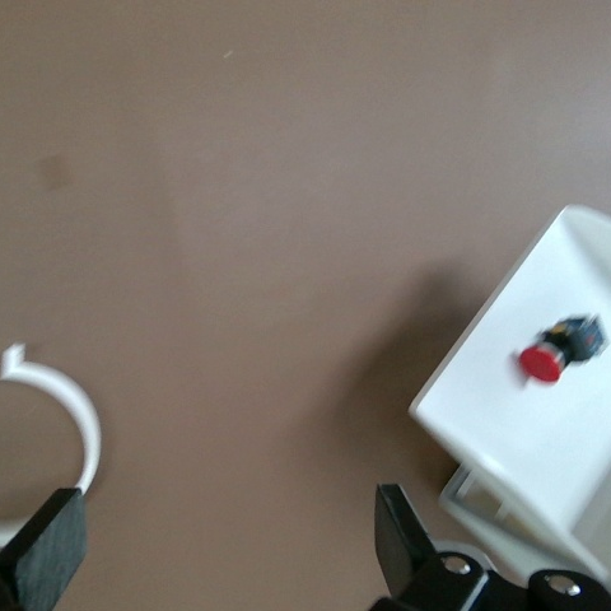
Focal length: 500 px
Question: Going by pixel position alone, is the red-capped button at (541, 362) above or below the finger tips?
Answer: above

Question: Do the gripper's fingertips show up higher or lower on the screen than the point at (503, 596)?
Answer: higher

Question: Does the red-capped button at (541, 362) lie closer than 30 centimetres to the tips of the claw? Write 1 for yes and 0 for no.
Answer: 0

